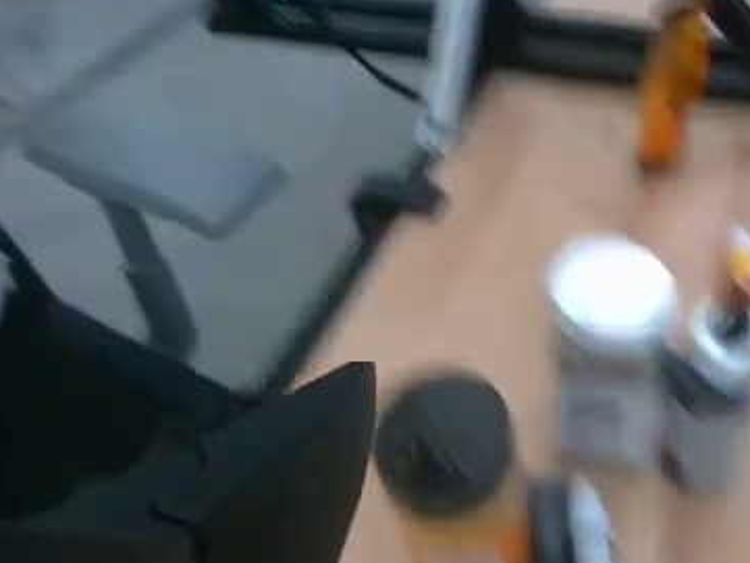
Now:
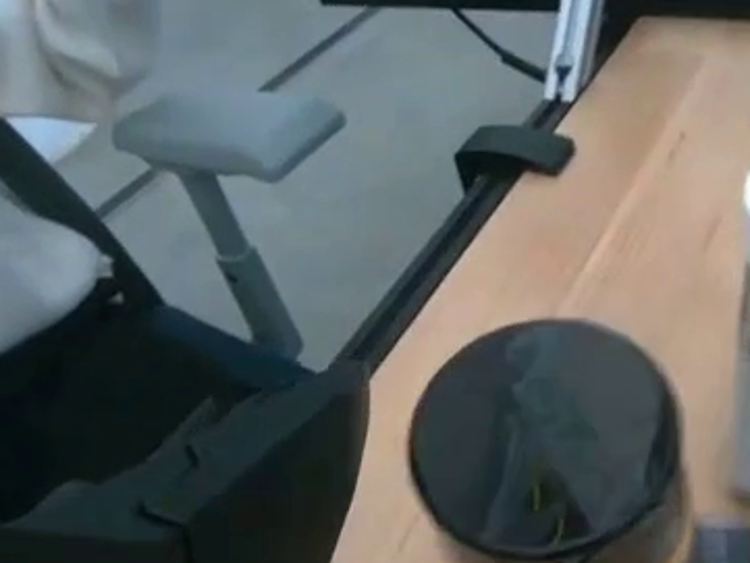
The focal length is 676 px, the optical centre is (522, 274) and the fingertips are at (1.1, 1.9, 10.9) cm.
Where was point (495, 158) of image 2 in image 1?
[381, 203]
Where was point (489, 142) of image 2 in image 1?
[375, 191]
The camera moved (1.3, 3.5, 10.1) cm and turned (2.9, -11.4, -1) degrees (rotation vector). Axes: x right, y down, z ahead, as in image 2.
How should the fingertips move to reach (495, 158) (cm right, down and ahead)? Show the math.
In image 1: (381, 203)
Lens distortion: small
Without the rotation = (381, 203) rotated by (-2.9, 11.4, 1) degrees = (519, 237)
Parallax in y = 237 - 158 = 79 px
Pixels from centre = 237 - 274 = -37 px
Depth = (focal length * move down - pixels from centre * move ahead) / parallax = (676 * 3.5 - (-37) * 10.1) / 79 = (2366 - (-373.7)) / 79 = 2739.7 / 79 = 34.7 cm
Right of the camera = (x - centre x) * depth / focal length = (495 - 522) * 34.7 / 676 = -1.4 cm
Down from the camera = (y - centre y) * depth / focal length = (158 - 274) * 34.7 / 676 = -6.0 cm
From the fingertips = (right, down, depth) - fingertips = (-1.4, -6.0, 34.7) - (1.1, 1.9, 10.9) = (-2.5, -7.9, 23.8) cm
Between the fingers? no
